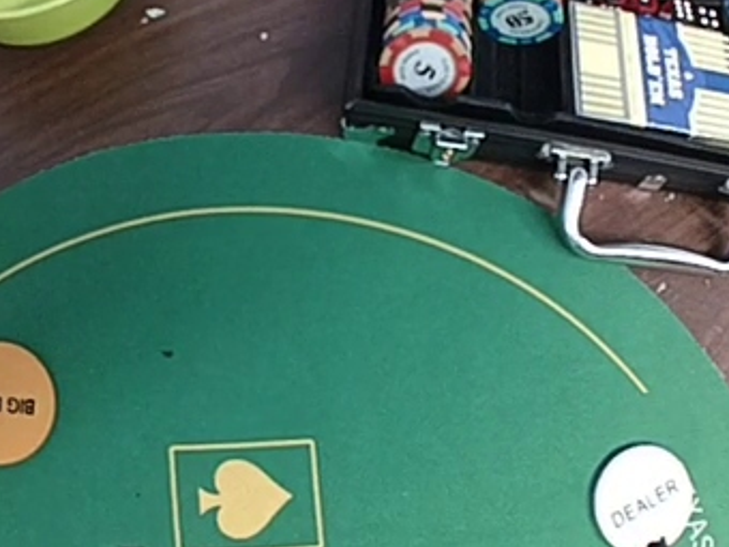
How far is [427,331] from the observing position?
0.958ft

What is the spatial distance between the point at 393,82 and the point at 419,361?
119mm

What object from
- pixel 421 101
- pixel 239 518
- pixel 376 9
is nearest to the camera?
pixel 239 518

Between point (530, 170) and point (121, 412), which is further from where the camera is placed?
point (530, 170)

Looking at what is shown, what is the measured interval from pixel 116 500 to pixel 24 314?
83 mm

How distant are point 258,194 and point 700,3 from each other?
0.844 feet

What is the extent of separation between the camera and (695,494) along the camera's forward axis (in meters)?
0.286

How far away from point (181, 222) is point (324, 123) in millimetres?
77

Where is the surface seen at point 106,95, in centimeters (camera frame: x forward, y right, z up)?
(30.4, -11.7, 7.9)

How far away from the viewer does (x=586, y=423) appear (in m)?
0.289

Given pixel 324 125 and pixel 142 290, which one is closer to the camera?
pixel 142 290

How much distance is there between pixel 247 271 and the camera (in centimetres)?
28.9

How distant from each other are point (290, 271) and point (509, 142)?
0.105 metres

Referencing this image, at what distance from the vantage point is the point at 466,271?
301 mm

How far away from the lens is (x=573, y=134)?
29.7 cm

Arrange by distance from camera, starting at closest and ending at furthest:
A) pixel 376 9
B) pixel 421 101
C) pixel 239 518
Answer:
pixel 239 518 → pixel 421 101 → pixel 376 9

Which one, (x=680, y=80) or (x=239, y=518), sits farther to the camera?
(x=680, y=80)

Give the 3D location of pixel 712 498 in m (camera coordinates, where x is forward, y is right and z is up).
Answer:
(0.287, 0.154, -0.103)

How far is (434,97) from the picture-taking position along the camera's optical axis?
0.295 m

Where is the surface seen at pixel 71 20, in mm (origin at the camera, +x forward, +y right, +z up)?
(278, -126, 106)

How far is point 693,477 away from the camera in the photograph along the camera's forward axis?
0.288 m

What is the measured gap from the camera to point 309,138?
0.309m

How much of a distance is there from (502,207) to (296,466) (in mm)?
141
